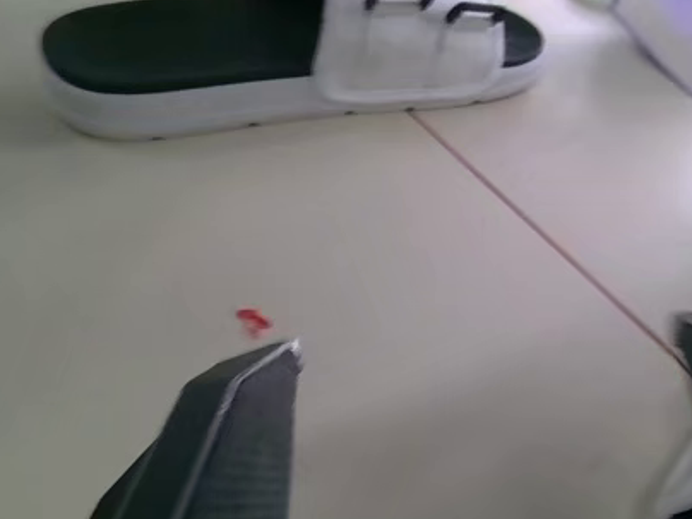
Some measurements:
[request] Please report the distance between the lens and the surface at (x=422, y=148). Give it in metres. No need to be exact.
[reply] 0.32
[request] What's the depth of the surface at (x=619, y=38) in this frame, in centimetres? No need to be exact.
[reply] 43
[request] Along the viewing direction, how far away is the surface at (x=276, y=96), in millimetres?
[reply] 318
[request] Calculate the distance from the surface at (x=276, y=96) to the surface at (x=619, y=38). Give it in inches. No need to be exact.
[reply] 10
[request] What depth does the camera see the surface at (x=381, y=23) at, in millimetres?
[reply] 308
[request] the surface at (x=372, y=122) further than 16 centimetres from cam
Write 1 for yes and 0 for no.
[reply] 1
